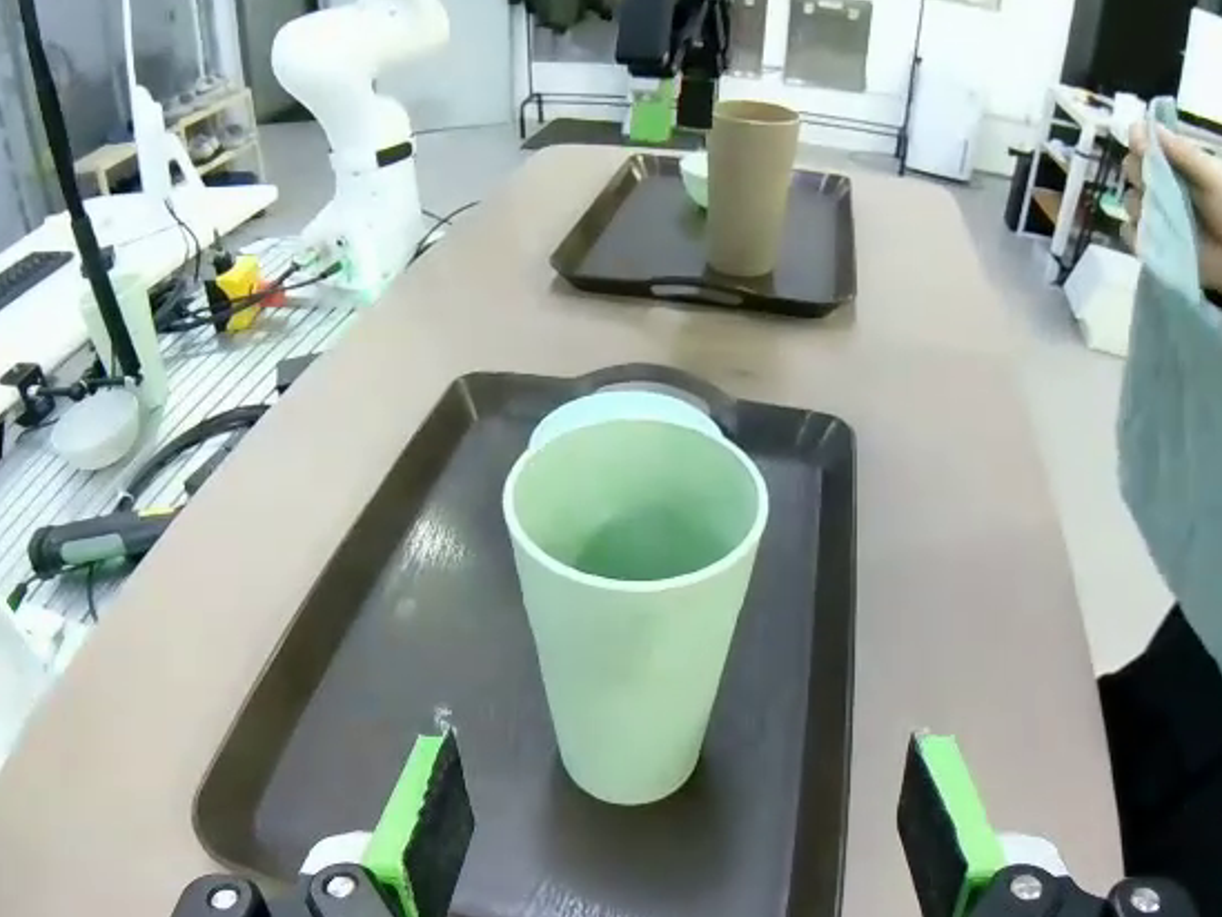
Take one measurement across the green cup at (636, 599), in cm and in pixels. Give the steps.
Actual size ≈ 7.6 cm
Edge pixels: (516, 564), (732, 627)
Apparent size = √((732 - 516)² + (627 - 564)²) = 225 px
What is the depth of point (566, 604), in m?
0.247
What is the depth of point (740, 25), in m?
3.730
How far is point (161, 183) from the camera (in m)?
0.947
